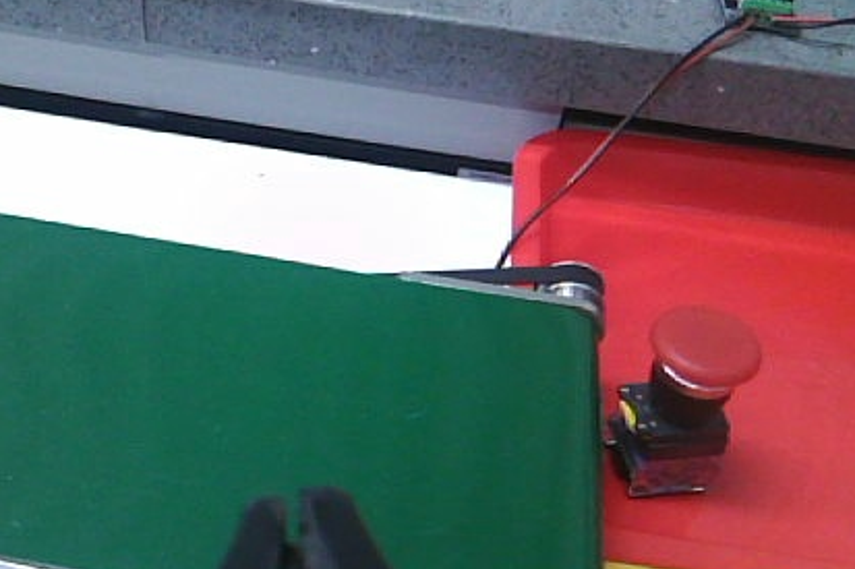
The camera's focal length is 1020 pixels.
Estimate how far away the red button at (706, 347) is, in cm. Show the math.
Actual size ≈ 3.6 cm
Endpoints: (680, 306), (732, 388)
Apparent size = sqrt((732 - 680)^2 + (388 - 306)^2) = 97 px
Distance from the camera = focal length * actual size / apparent size = 1020 * 3.6 / 97 = 37.9 cm
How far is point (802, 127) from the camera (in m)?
0.489
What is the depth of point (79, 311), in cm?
37.6
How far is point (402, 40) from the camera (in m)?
0.502
